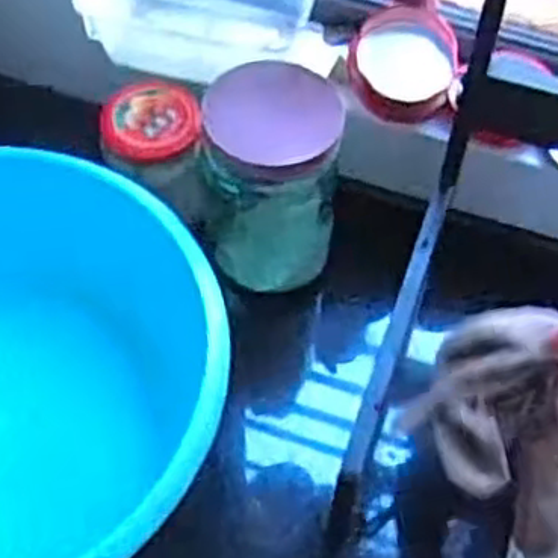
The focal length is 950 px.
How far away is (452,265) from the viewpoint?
0.865 m

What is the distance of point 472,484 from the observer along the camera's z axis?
0.556 metres

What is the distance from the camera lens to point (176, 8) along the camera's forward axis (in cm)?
74.2

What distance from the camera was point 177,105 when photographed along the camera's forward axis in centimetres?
68.8

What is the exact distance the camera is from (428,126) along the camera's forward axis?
697 mm

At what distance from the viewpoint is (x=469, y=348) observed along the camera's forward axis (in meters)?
0.599

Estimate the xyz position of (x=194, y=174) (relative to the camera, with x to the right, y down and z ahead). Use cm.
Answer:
(-6.1, -7.7, 69.6)

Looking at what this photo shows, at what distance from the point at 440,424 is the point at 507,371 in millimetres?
52

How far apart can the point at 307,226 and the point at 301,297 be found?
0.082 meters

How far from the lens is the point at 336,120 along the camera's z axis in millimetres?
618

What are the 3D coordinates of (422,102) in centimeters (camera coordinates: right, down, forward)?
(10.2, -12.5, 66.3)

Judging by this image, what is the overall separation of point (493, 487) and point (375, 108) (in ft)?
0.914

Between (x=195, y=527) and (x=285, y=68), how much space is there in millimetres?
314

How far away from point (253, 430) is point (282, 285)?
0.360 feet

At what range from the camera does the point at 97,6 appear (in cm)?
67.8

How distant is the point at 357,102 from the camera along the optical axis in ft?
2.223

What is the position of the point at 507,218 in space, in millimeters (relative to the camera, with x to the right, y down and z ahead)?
(169, -45, 694)
